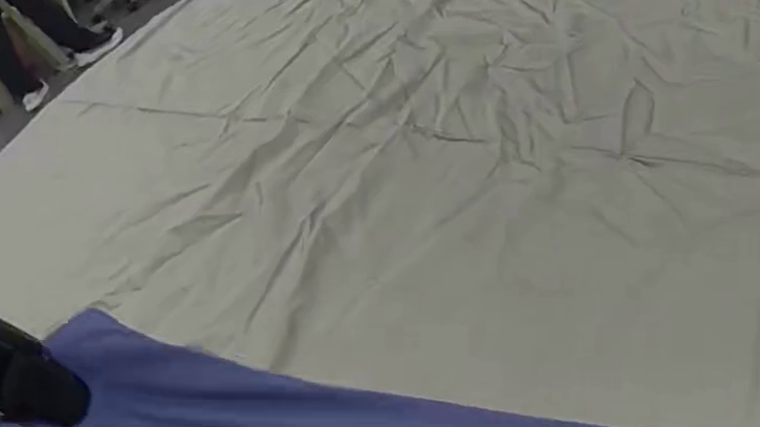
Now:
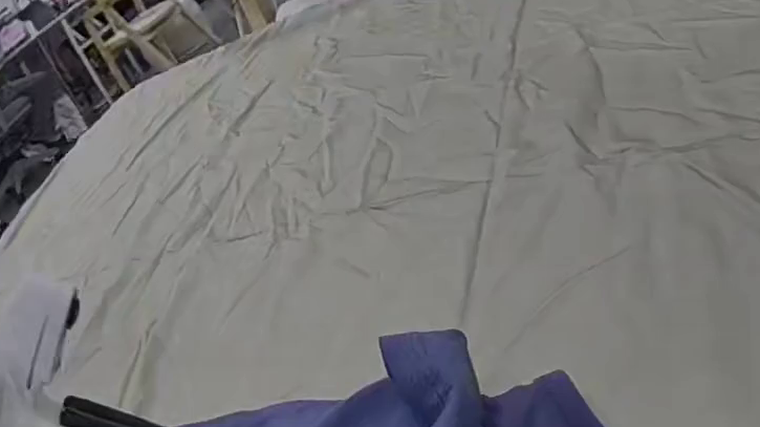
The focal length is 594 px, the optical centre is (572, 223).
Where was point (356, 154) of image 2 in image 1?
[607, 87]
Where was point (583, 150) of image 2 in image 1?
out of view
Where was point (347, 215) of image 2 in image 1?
[602, 157]
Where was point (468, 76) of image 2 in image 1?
[737, 40]
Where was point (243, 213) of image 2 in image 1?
[455, 109]
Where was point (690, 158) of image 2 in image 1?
out of view
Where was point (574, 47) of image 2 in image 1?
out of view
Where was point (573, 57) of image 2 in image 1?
out of view
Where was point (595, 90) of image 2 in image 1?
out of view
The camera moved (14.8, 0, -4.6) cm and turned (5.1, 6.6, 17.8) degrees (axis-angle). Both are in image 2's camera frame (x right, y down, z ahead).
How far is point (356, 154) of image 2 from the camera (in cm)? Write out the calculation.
In image 1: (607, 87)
Lens distortion: too large to triangulate
Depth by eye ≈ 53.3 cm
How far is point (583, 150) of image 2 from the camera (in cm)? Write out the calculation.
In image 1: out of view, so can't triangulate
Depth by eye ≈ 43.8 cm
